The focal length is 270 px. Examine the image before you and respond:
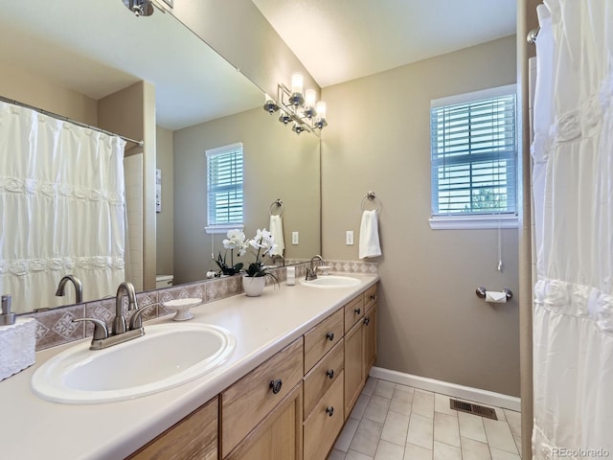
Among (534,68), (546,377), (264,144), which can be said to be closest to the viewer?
(546,377)

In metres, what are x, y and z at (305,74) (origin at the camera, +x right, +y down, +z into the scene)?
(-0.01, -1.32, 2.25)

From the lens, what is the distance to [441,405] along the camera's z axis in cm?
185

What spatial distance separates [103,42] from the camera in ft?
3.24

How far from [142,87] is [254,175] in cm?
79

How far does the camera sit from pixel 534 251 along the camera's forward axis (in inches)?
41.1

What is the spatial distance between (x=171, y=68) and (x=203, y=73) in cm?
20

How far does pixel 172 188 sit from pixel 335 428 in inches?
56.9

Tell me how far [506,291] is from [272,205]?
1.73 m

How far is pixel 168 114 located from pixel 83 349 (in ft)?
3.27

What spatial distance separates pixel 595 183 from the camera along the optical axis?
0.64m

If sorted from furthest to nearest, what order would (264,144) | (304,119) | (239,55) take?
(304,119)
(264,144)
(239,55)

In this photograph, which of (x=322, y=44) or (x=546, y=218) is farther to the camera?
(x=322, y=44)

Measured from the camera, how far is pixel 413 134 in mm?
2117

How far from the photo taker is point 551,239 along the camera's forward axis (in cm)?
83

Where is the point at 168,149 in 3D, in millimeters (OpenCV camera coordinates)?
(-643, -376, 1232)

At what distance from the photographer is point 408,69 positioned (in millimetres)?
2152

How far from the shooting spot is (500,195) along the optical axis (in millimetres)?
1858

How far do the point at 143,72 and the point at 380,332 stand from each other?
7.51 feet

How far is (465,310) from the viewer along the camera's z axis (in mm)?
1941

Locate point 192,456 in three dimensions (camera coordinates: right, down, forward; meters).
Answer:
(-0.25, 0.49, 0.58)

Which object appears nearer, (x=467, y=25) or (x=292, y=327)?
(x=292, y=327)
